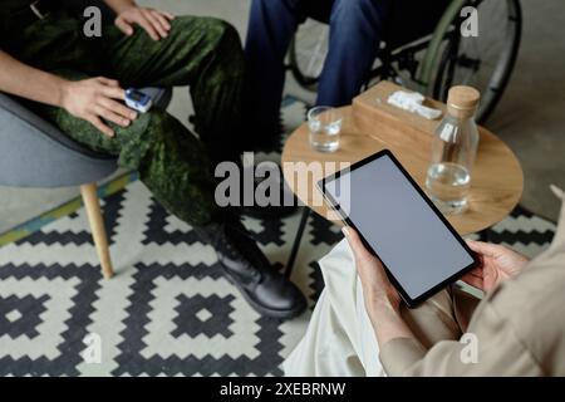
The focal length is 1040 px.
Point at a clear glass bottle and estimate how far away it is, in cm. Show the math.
Pixel: (453, 152)
Endpoints: (445, 212), (465, 87)
Size in the image = sqrt((465 - 445)**2 + (212 - 87)**2) = 127 px
Real size ~ 24.3 cm
Depth = focal length * real size / size in the image = 1040 * 24.3 / 127 = 199.0 cm
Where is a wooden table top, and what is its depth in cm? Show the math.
Pixel: (363, 145)
Endpoints: (285, 147), (521, 187)
Size in the image = sqrt((521 - 285)**2 + (187 - 147)**2) = 239 px
Real size ~ 47.1 cm
Depth = focal length * real size / size in the image = 1040 * 47.1 / 239 = 205.0 cm
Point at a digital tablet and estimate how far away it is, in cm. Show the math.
Pixel: (399, 226)
Endpoints: (348, 168), (450, 282)
Size in the image = sqrt((450 - 348)**2 + (282 - 168)**2) = 153 px
Real size ~ 24.5 cm
Depth = focal length * real size / size in the image = 1040 * 24.5 / 153 = 166.5 cm
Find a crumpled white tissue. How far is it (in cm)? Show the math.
Pixel: (413, 103)
Endpoints: (391, 94), (441, 114)
Size in the image = sqrt((441 - 391)**2 + (114 - 94)**2) = 54 px
Real size ~ 11.1 cm
Depth = focal length * real size / size in the image = 1040 * 11.1 / 54 = 213.8 cm
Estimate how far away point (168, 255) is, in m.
2.360
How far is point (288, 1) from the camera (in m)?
2.448
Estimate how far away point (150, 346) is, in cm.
215.1
